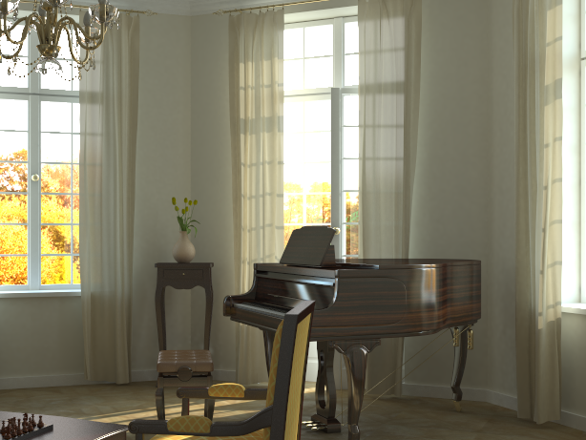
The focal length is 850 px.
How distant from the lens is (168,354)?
5.69 meters

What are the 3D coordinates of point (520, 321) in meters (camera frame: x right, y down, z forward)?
(1.68, 0.75, 6.32)

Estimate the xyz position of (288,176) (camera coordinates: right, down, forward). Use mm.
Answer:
(-43, -419, 8098)

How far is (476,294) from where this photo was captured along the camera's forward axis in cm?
623

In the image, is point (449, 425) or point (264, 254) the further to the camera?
point (264, 254)

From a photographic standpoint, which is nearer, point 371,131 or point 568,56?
point 568,56

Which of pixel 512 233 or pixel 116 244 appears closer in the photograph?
pixel 512 233

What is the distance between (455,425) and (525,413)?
55 cm

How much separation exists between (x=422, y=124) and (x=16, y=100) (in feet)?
12.2

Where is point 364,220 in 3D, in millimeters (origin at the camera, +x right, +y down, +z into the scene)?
(599, 1, 7194)

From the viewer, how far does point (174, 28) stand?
811cm

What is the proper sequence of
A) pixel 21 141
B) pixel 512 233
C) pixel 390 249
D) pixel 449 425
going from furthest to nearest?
1. pixel 21 141
2. pixel 390 249
3. pixel 512 233
4. pixel 449 425

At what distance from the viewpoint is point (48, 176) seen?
26.0 ft

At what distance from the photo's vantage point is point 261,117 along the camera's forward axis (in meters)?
7.67

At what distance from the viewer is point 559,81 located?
6.04 meters

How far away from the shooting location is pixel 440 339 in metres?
7.20

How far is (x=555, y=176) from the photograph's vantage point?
605 cm

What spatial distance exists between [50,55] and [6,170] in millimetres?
4093

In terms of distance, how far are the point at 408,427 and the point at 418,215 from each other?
197cm

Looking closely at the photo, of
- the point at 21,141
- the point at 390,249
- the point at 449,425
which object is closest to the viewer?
the point at 449,425

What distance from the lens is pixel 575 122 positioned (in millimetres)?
6510

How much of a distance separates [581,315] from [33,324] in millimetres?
4627

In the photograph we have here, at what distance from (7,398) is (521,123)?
15.4 feet
